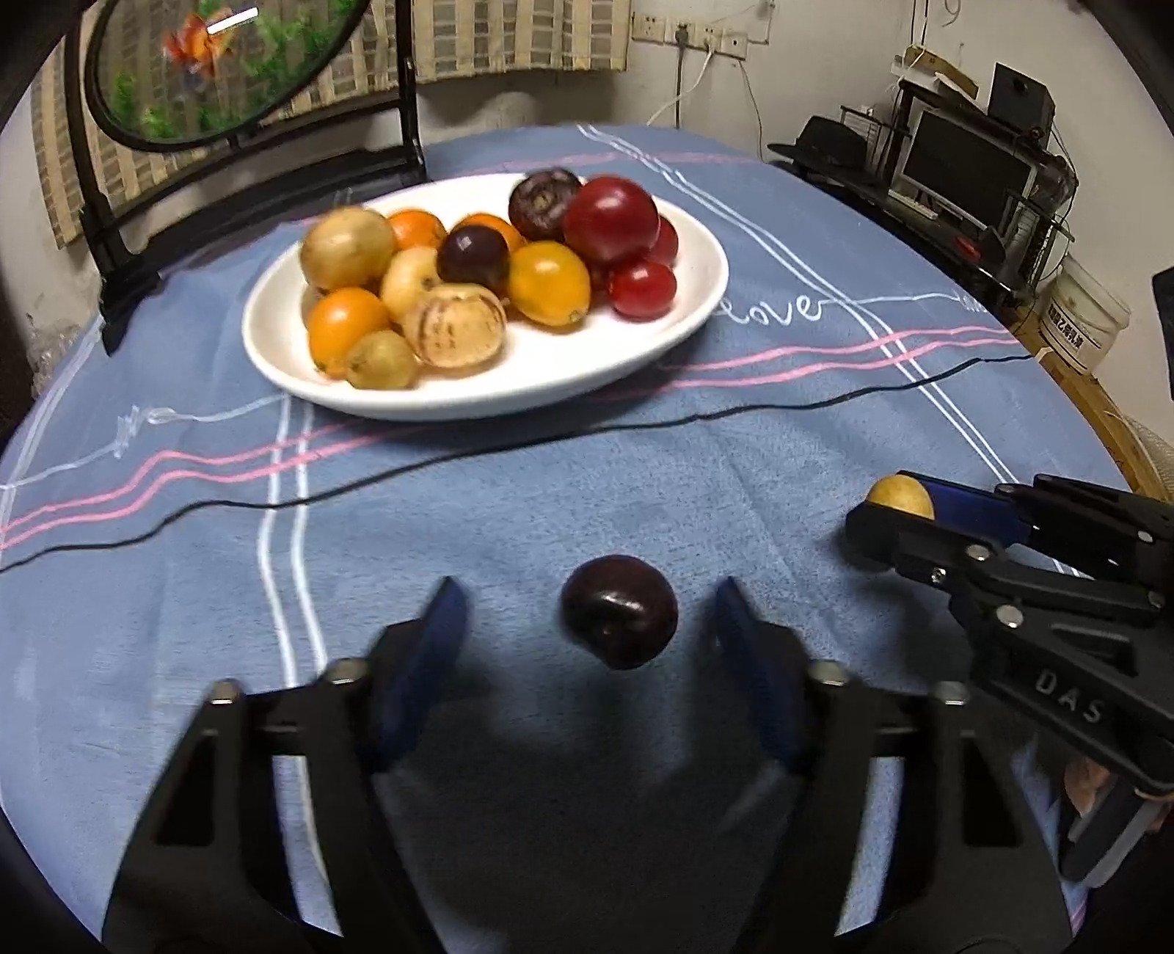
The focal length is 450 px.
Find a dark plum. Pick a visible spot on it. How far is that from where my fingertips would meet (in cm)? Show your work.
Where the fingertips would meet: at (586, 582), depth ≈ 13.1 cm
Dark plum: at (618, 621), depth ≈ 10.9 cm
Ahead = object depth − fingertip depth = 10.9 − 13.1 = -2.2 cm
Right of the fingertips ≈ 0.8 cm
Down from the fingertips ≈ 0.4 cm
Distance = √(ahead² + right² + down²) = √((-2.2)² + 0.8² + 0.4²) = 2.4 cm
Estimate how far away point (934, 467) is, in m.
0.17
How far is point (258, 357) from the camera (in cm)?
14.5
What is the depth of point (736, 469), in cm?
16.1
